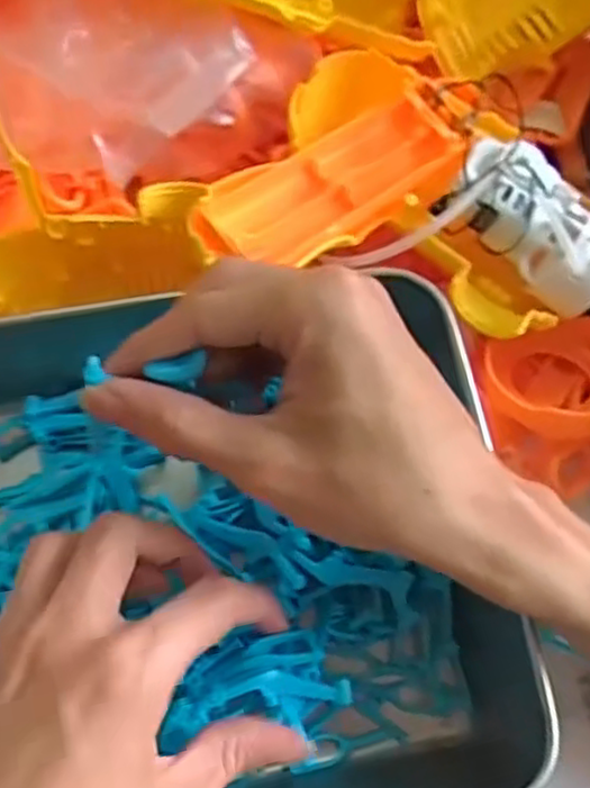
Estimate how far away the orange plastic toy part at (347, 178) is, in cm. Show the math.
Edge pixels: (209, 249), (454, 131)
Actual size ~ 10.2 cm
Size in the image = sqrt((454 - 209)**2 + (249 - 131)**2) = 272 px
Focal length ~ 760 px
Distance = focal length * actual size / size in the image = 760 * 10.2 / 272 = 28.5 cm
